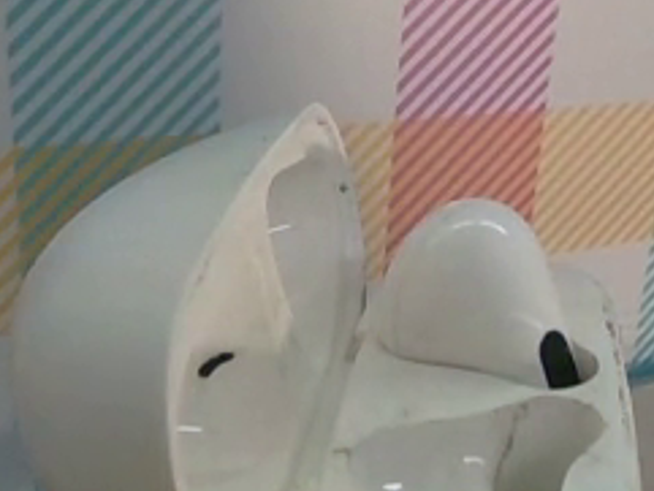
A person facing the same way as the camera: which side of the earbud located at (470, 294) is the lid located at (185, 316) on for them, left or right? Left.
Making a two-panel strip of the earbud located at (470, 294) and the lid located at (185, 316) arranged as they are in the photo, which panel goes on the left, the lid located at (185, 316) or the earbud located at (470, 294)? The lid.
